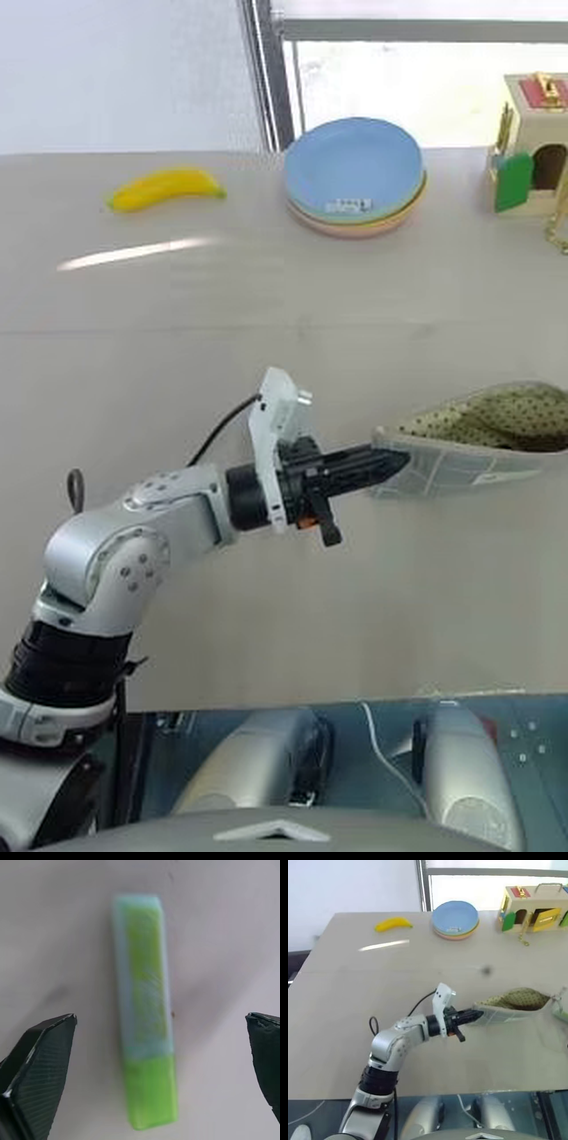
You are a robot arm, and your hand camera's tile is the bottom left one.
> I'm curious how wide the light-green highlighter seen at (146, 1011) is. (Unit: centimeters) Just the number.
2.4
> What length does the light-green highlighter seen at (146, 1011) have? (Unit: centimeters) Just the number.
10.8
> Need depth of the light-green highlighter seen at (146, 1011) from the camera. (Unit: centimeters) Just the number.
10.5
